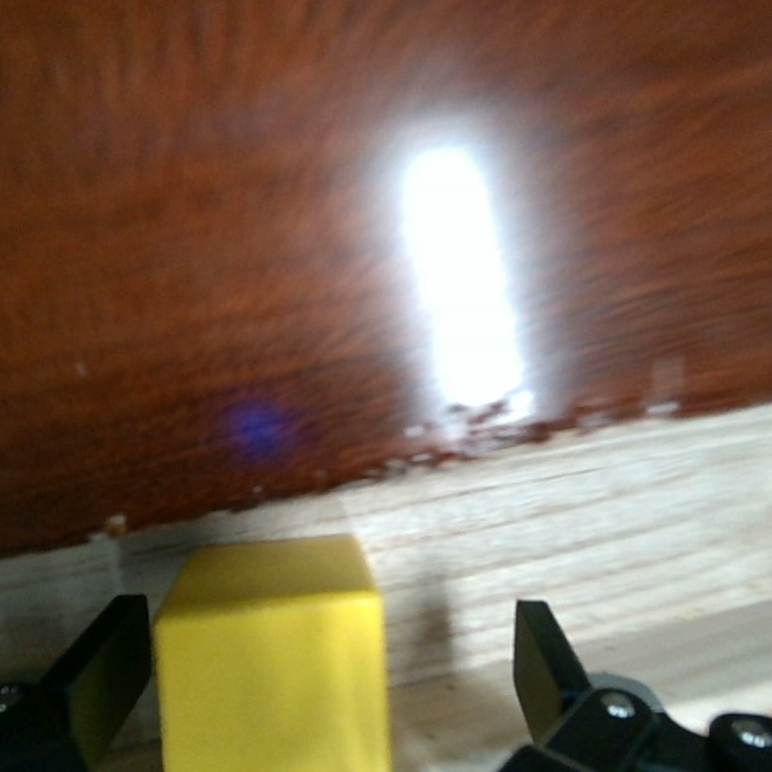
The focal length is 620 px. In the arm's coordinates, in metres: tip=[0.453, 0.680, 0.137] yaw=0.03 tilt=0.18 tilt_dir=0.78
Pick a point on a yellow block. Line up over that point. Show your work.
Yellow block: at (269, 642)
Spot straight below the gripper: (337, 615)
Error right in the image ≈ -0.017 m
Error up in the image ≈ 0.006 m (as if seen from straight overhead; perspective puts the point's pixel below the landing spot)
Image right, in the arm's axes = (cos(yaw), sin(yaw)) = (cos(0.03), sin(0.03)) = (1.000, 0.030)
Image up, in the arm's axes = (-sin(yaw), cos(yaw)) = (-0.030, 1.000)
Move = error right × image right + error up × image up = -0.017 × (1.000, 0.030) + 0.006 × (-0.030, 1.000) = (-0.017, 0.005) m
Goal = tip + move = (0.453, 0.680) + (-0.017, 0.005) = (0.436, 0.685) m
Distance to move = √((-0.017)² + 0.005²) = 0.018 m
Lined up before moving (within 0.02 m)? 0.018 < 0.02, so yes
